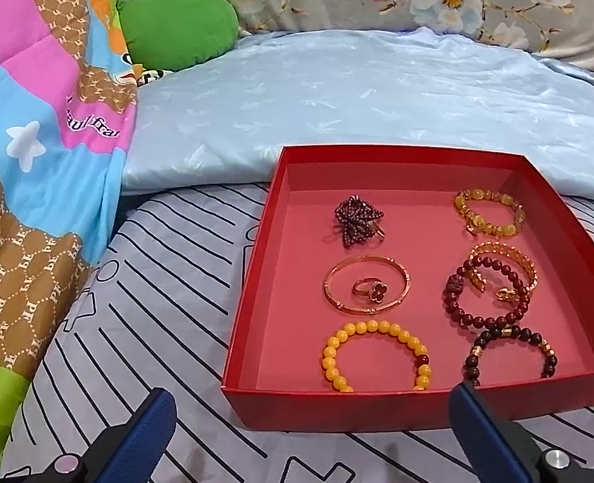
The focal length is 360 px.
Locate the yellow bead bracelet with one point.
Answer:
[374,352]

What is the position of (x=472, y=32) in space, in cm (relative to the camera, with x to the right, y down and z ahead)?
(52.0, -66.2, 85.8)

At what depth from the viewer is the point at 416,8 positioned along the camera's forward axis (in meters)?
0.84

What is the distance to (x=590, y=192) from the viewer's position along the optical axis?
0.986ft

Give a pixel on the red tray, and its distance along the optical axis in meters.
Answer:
(430, 413), 0.144 meters

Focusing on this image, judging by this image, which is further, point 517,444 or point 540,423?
point 540,423

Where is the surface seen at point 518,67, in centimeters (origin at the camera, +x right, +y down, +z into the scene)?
(53.7, -45.5, 68.5)

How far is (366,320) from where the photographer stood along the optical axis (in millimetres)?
224

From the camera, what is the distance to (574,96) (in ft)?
1.91

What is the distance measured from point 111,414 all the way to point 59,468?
0.15 m

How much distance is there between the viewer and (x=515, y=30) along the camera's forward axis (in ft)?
2.64

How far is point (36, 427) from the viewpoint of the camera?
0.17 meters

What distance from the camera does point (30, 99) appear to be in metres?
0.32

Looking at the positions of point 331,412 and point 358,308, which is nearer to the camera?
point 331,412

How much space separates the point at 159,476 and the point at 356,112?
0.42 m

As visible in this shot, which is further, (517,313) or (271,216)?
(271,216)

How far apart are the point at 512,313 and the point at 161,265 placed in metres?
0.27

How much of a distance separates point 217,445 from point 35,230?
0.28 meters

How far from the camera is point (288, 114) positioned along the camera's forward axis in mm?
423
